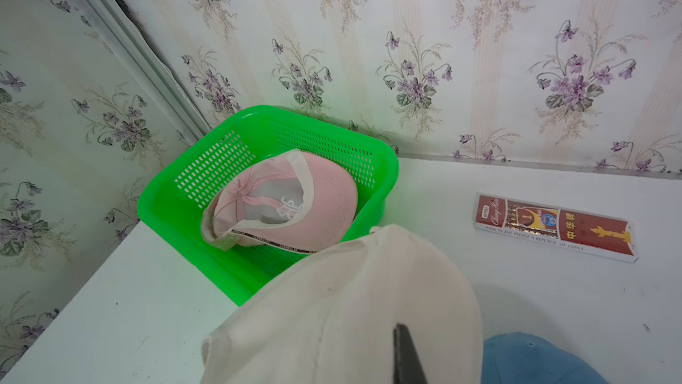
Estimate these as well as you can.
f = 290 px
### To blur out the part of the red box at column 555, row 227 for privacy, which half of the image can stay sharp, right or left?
left

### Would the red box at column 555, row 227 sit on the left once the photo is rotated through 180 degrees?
yes

